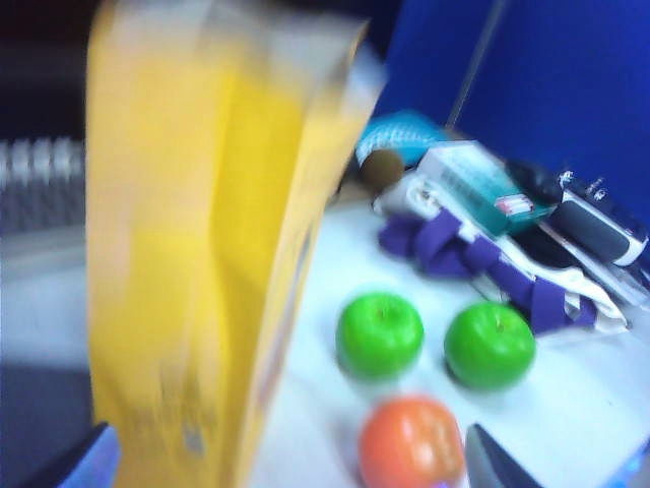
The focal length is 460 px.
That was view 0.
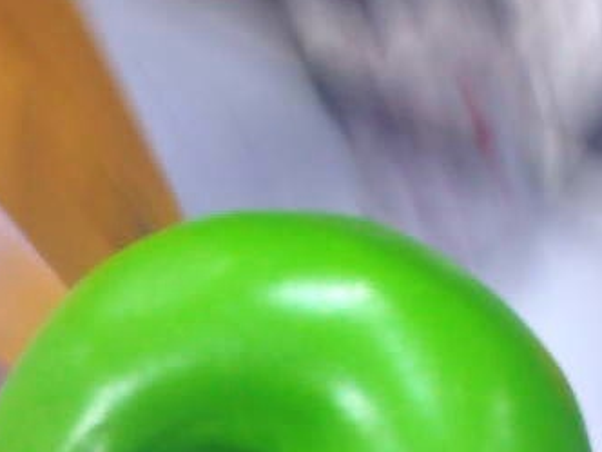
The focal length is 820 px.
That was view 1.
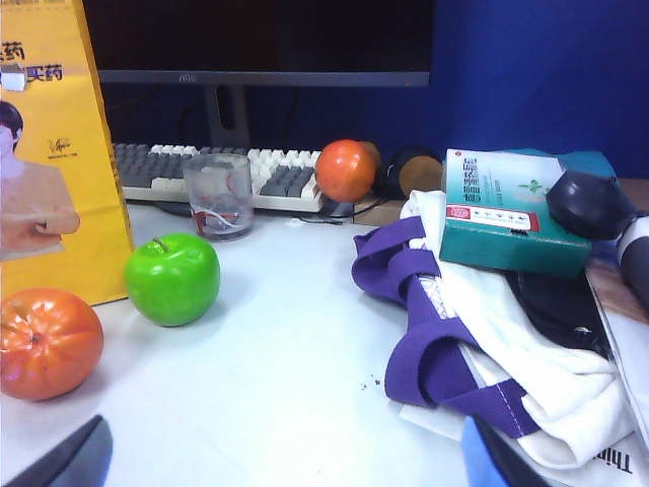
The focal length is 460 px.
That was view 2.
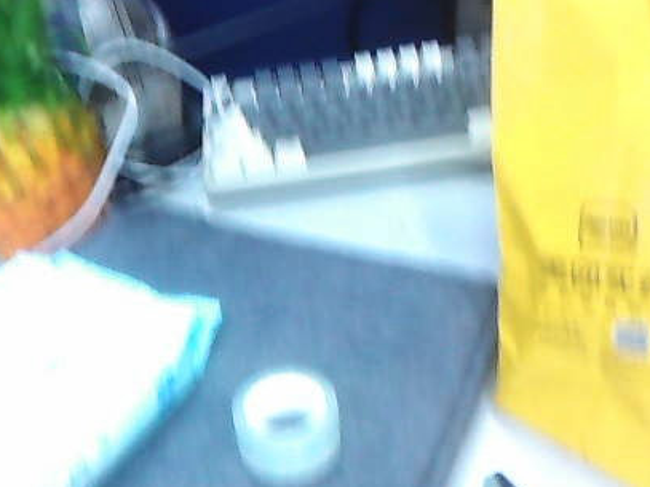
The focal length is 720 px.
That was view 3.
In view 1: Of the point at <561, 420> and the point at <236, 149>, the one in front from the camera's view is the point at <561, 420>.
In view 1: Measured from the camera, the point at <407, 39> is 42 cm away.
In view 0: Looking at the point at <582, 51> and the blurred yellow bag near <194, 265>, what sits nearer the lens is the blurred yellow bag near <194, 265>.
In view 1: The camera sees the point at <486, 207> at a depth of 40 cm.
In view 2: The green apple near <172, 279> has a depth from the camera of 38 cm.
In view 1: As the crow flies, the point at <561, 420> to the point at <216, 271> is 4 cm.
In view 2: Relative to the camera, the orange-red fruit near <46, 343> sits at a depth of 30 cm.
